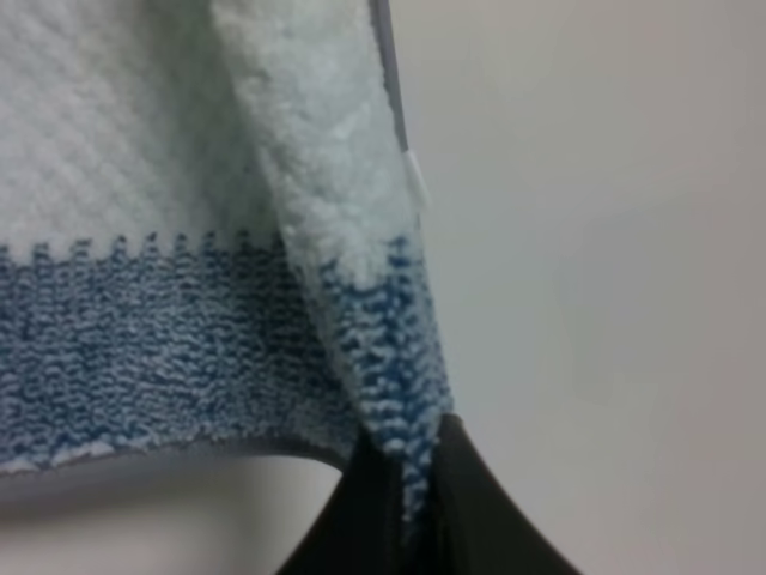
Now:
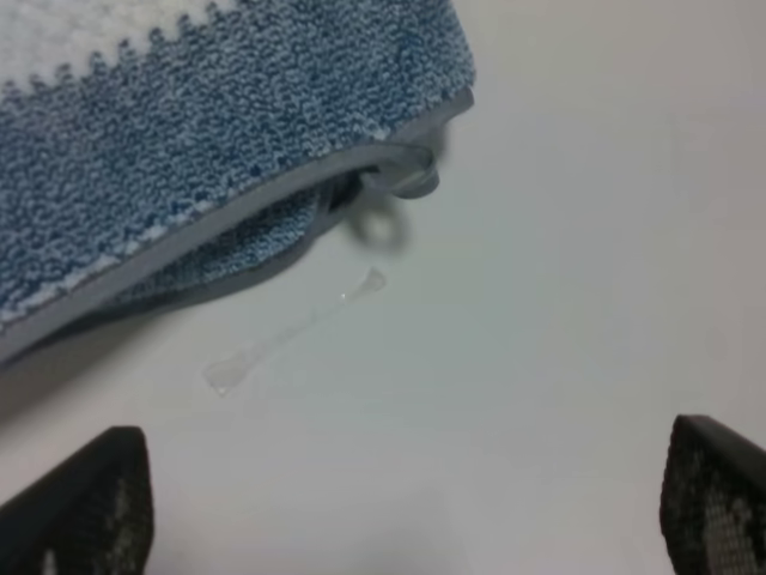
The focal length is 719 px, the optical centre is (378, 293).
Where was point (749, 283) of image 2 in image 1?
[730, 391]
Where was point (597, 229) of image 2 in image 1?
[597, 321]
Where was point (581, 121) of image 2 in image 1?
[595, 219]
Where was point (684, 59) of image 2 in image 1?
[696, 175]
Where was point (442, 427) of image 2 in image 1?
hidden
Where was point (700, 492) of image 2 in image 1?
on the gripper
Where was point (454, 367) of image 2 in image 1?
hidden
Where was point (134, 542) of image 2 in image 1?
on the gripper
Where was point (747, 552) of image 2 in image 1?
on the gripper
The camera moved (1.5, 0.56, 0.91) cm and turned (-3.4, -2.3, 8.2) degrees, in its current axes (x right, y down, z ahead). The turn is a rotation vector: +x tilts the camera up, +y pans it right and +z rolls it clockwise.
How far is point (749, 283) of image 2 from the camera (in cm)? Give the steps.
Same point in image 1: (730, 391)
Lens distortion: small
Corrected for the turn = (730, 391) rotated by (3.4, 2.3, -8.2) degrees = (772, 296)
Shift in x = 772 − 749 = 23 px
Pixels from centre = 772 − 378 = 394 px
Depth = (focal length × move right − pixels from centre × move ahead) ÷ shift = (719 × 1.5 − 394 × 0.91) ÷ 23 = (1078.5 − 358.54) ÷ 23 = 719.96 ÷ 23 = 31.3 cm
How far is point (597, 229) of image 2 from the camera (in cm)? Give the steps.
Same point in image 1: (597, 321)
Lens distortion: small
Corrected for the turn = (597, 321) rotated by (3.4, 2.3, -8.2) degrees = (628, 244)
Shift in x = 628 − 597 = 31 px
Pixels from centre = 628 − 378 = 250 px
Depth = (focal length × move right − pixels from centre × move ahead) ÷ shift = (719 × 1.5 − 250 × 0.91) ÷ 31 = (1078.5 − 227.5) ÷ 31 = 851 ÷ 31 = 27.5 cm
